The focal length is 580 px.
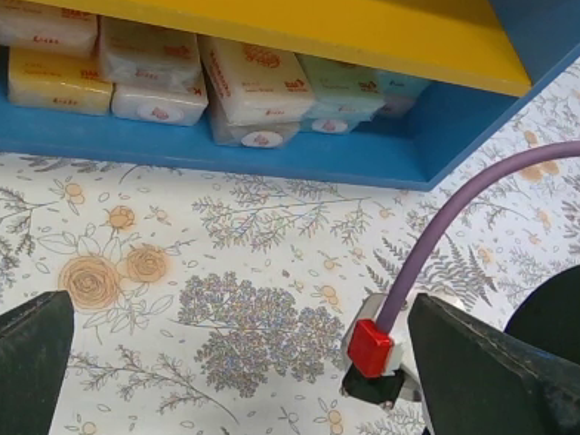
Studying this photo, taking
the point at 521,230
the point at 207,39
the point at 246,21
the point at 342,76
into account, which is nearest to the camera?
the point at 246,21

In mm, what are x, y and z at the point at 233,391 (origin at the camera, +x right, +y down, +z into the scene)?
(-37, 112, 370)

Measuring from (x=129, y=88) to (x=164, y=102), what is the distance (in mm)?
28

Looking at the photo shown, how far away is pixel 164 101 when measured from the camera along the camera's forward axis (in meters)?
0.425

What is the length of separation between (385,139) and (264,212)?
15.8 cm

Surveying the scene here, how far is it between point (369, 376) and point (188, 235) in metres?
0.214

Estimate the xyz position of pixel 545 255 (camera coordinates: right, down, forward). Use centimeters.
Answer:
(25.1, 3.8, 58.9)

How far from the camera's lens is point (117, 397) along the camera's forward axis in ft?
1.101

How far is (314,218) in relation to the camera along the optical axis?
0.481 m

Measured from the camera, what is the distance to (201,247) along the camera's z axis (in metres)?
0.418

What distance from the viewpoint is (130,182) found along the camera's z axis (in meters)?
0.420

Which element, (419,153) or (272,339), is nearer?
(272,339)

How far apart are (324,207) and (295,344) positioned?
130 millimetres

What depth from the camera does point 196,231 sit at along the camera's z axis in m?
0.423

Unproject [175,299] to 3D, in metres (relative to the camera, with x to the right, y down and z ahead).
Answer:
(-0.078, 0.056, 0.387)

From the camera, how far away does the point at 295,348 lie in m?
0.408

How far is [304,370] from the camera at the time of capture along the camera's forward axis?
15.81 inches

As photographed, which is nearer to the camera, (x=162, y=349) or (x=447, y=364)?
(x=447, y=364)

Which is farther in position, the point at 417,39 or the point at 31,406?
the point at 417,39

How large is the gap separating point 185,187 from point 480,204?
0.304 meters

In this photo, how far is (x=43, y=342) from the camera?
126 millimetres

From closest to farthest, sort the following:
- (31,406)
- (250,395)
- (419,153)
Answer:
(31,406), (250,395), (419,153)

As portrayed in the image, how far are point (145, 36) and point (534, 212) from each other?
0.433 m
